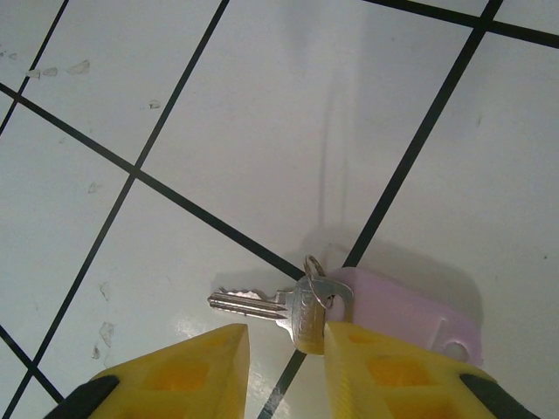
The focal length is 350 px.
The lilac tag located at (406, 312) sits 4 inches from the camera.
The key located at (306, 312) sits 4 inches from the camera.
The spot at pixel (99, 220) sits 6 inches from the camera.
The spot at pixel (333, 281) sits 4 inches from the camera.
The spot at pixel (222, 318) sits 5 inches from the camera.
